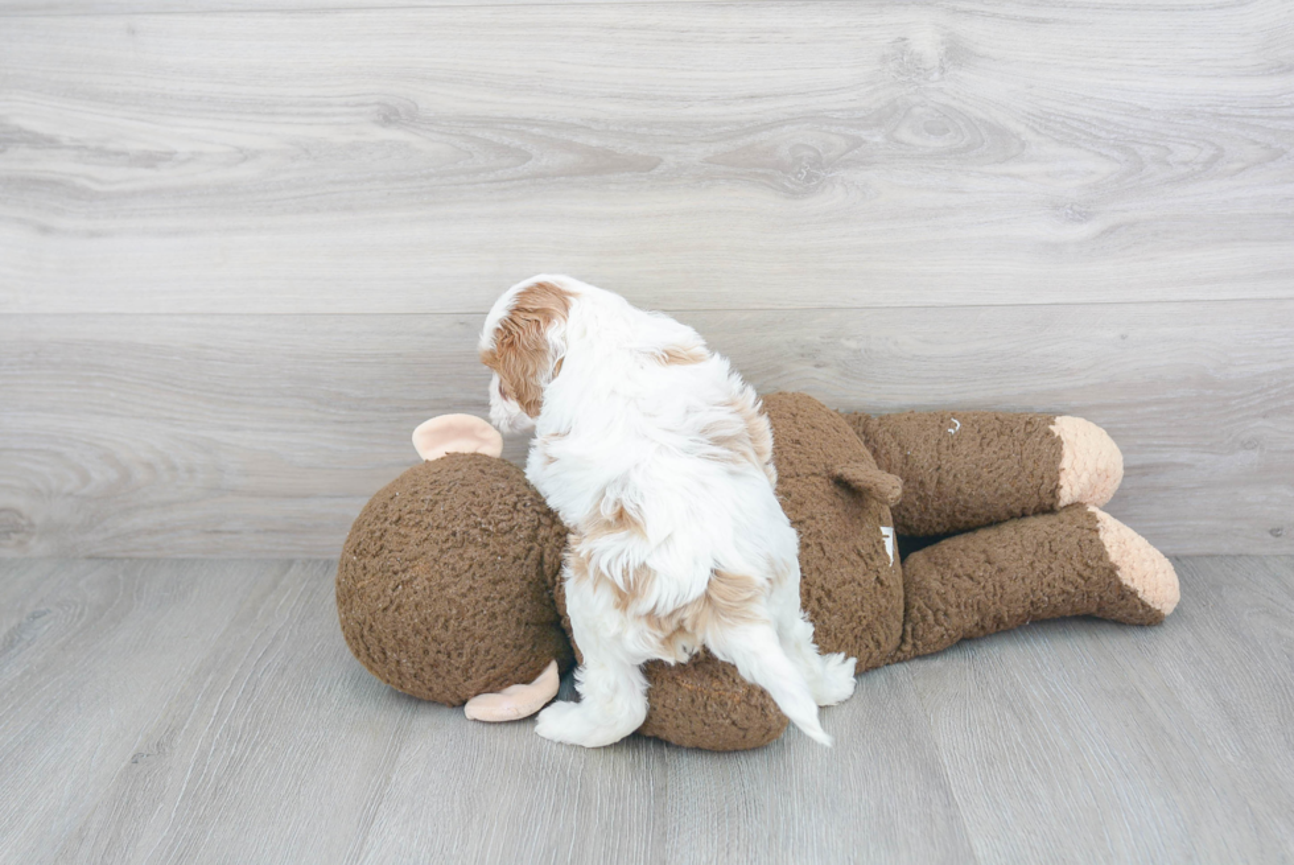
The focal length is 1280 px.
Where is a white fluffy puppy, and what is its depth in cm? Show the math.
Pixel: (651, 506)
Edge pixels: (552, 276), (825, 744)
Apparent size = √((825 - 552)² + (744 - 276)²) = 542 px
Physical size ≈ 33.1 cm
Distance from the camera = focal length × physical size / apparent size = 1280 × 33.1 / 542 = 78.2 cm
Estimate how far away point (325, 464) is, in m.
1.061
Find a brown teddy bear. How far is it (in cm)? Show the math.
Pixel: (839, 493)
Edge pixels: (337, 605), (1142, 539)
Apparent size = √((1142 - 337)² + (605 - 539)²) = 808 px
Physical size ≈ 56.0 cm
Distance from the camera = focal length × physical size / apparent size = 1280 × 56.0 / 808 = 88.7 cm
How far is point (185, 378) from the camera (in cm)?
103.9
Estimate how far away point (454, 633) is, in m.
0.845
